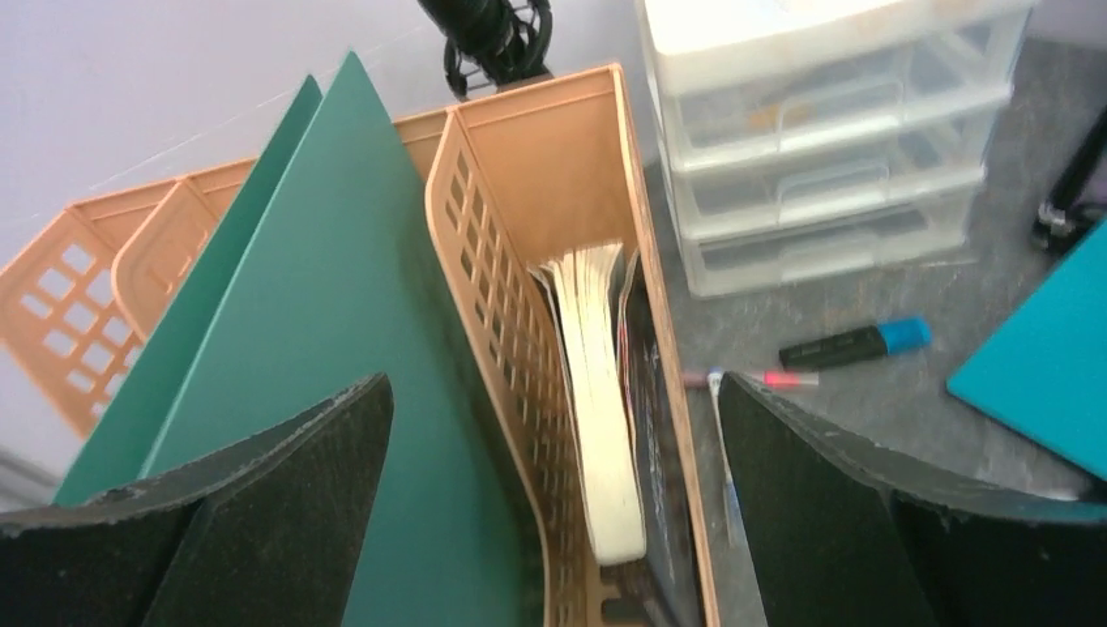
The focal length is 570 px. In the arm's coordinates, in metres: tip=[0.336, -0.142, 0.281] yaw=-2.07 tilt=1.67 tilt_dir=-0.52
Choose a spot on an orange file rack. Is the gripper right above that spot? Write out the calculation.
Orange file rack: at (547, 143)
Spot straight below the gripper: (602, 479)
Gap right in the picture ≈ -0.011 m
Gap up in the picture ≈ 0.169 m
Picture right, in the arm's axes = (cos(yaw), sin(yaw)) = (cos(-2.07), sin(-2.07)) = (-0.479, -0.878)
Picture up, in the arm's axes = (-sin(yaw), cos(yaw)) = (0.878, -0.479)
Move = gap right × picture right + gap up × picture up = -0.011 × (-0.479, -0.878) + 0.169 × (0.878, -0.479) = (0.154, -0.071) m
Target = tip + move = (0.336, -0.142) + (0.154, -0.071) = (0.490, -0.213) m
Distance to move = √(0.154² + (-0.071)²) = 0.170 m
Lined up (within 0.02 m)? 0.170 ≥ 0.02, so no
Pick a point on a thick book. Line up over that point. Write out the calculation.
Thick book: at (601, 379)
Spot straight below the gripper: (602, 479)
Gap right in the picture ≈ 0.002 m
Gap up in the picture ≈ 0.041 m
Picture right, in the arm's axes = (cos(yaw), sin(yaw)) = (cos(-2.07), sin(-2.07)) = (-0.479, -0.878)
Picture up, in the arm's axes = (-sin(yaw), cos(yaw)) = (0.878, -0.479)
Move = gap right × picture right + gap up × picture up = 0.002 × (-0.479, -0.878) + 0.041 × (0.878, -0.479) = (0.035, -0.021) m
Target = tip + move = (0.336, -0.142) + (0.035, -0.021) = (0.371, -0.163) m
Distance to move = √(0.035² + (-0.021)²) = 0.041 m
Lined up before moving (within 0.02 m)? 0.041 ≥ 0.02, so no
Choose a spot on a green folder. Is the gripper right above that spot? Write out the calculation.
Green folder: at (328, 328)
Spot straight below the gripper: (602, 479)
Gap right in the picture ≈ -0.075 m
Gap up in the picture ≈ 0.033 m
Picture right, in the arm's axes = (cos(yaw), sin(yaw)) = (cos(-2.07), sin(-2.07)) = (-0.479, -0.878)
Picture up, in the arm's axes = (-sin(yaw), cos(yaw)) = (0.878, -0.479)
Move = gap right × picture right + gap up × picture up = -0.075 × (-0.479, -0.878) + 0.033 × (0.878, -0.479) = (0.065, 0.050) m
Target = tip + move = (0.336, -0.142) + (0.065, 0.050) = (0.401, -0.092) m
Distance to move = √(0.065² + 0.050²) = 0.082 m
Lined up (within 0.02 m)? 0.082 ≥ 0.02, so no
